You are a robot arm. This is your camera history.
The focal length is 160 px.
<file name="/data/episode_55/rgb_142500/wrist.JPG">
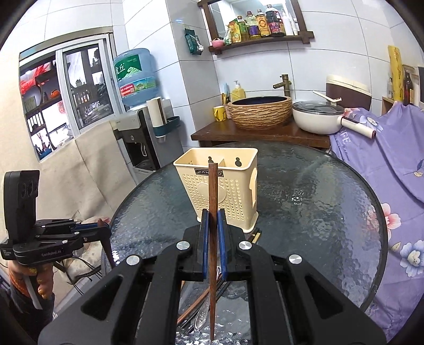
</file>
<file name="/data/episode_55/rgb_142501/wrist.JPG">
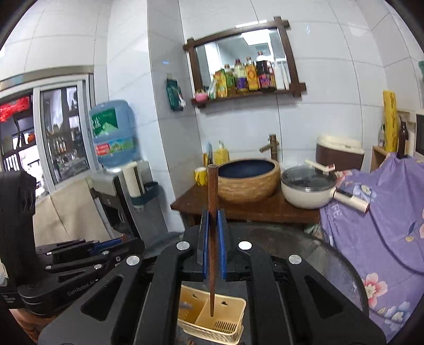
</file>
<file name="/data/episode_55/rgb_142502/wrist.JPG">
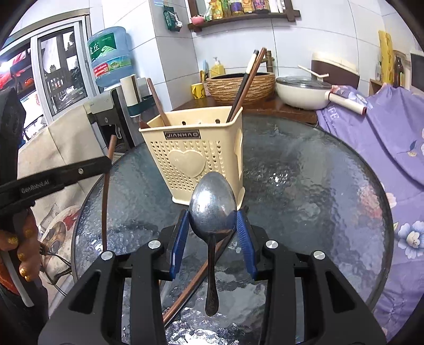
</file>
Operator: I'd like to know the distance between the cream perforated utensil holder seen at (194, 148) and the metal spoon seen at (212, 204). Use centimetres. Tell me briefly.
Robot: Looks like 10.5 cm.
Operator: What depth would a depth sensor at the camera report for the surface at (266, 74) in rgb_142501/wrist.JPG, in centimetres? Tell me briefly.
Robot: Roughly 76.0 cm.
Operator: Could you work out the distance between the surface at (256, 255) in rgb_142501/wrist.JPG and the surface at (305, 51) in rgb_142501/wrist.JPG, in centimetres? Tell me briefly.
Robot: Approximately 114.7 cm.
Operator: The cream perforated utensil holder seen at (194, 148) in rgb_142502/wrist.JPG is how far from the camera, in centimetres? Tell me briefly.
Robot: About 20.7 cm from the camera.
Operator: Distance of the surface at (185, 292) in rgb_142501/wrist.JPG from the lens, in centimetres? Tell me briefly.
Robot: Depth: 24.7 cm.
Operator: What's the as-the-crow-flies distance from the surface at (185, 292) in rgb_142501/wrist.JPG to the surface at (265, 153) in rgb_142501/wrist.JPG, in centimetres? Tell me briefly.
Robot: approx 95.8 cm
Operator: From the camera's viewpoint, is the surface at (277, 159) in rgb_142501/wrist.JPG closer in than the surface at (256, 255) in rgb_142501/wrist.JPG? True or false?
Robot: false
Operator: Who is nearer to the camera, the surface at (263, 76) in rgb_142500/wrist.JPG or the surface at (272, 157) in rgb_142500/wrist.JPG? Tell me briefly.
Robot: The surface at (272, 157) in rgb_142500/wrist.JPG, it seems.
